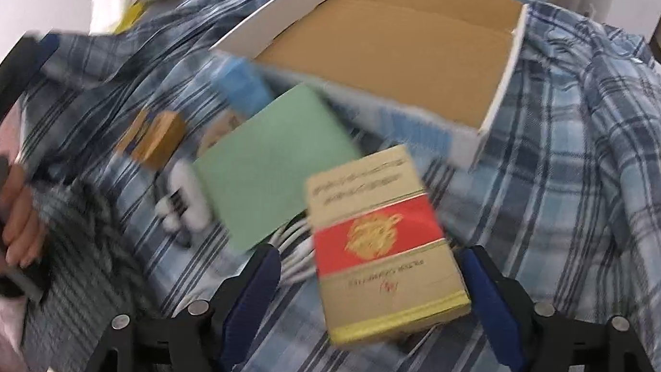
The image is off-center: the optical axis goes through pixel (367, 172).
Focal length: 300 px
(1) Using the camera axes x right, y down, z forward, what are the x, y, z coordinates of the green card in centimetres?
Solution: [-6.9, 0.3, 16.9]
